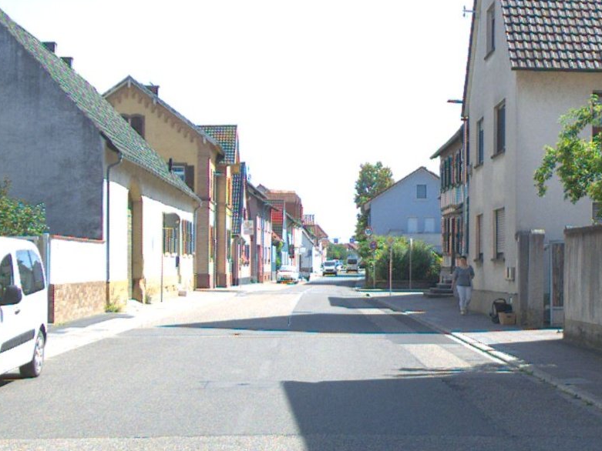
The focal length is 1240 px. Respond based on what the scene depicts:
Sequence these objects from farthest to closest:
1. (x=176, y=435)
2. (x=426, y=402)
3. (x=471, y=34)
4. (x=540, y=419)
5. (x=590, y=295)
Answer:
(x=471, y=34)
(x=590, y=295)
(x=426, y=402)
(x=540, y=419)
(x=176, y=435)

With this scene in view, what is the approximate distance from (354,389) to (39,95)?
23166mm

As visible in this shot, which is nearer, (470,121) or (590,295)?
(590,295)

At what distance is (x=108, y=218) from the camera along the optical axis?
36.0 metres

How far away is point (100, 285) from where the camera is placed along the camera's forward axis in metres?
34.4

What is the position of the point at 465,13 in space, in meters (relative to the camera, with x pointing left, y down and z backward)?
(-4.79, -5.90, -36.19)

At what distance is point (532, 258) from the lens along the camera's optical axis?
2737 centimetres

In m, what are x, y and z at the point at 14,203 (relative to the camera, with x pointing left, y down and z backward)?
(8.05, -0.57, -35.94)

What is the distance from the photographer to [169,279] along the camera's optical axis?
51.5m

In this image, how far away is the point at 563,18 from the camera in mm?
30761

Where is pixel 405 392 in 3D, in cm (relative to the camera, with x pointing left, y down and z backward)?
(-123, 189, -1471)

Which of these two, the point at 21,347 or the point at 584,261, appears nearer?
the point at 21,347

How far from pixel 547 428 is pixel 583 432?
401 millimetres

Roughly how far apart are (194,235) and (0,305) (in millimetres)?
48426

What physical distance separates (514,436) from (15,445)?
427 centimetres

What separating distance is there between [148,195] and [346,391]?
3111 centimetres

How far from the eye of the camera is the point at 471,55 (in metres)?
37.4

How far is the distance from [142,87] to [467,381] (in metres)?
65.9

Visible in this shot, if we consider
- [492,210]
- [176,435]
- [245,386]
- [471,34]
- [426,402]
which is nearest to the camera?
[176,435]

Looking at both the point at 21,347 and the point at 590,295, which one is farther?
the point at 590,295

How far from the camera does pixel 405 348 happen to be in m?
21.9

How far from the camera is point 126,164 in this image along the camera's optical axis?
39.8m

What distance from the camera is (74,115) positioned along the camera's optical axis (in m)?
35.9
